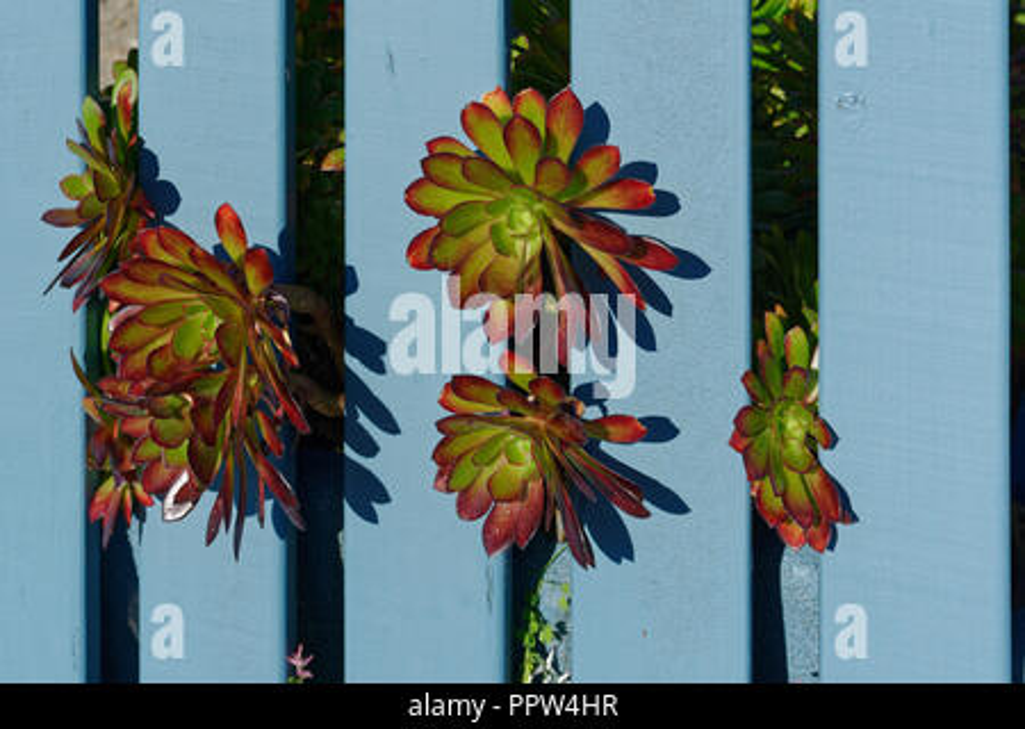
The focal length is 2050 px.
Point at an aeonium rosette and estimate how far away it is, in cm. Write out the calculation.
Position in the image: (199, 370)
Opposite edges: (181, 233), (235, 547)
Apparent size = sqrt((235 - 181)^2 + (547 - 233)^2) = 319 px
Real size: about 16.5 cm
Distance = focal length * real size / apparent size = 2050 * 16.5 / 319 = 106.0 cm
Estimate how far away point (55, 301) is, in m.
1.15
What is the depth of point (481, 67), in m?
1.08
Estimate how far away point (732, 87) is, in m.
1.05
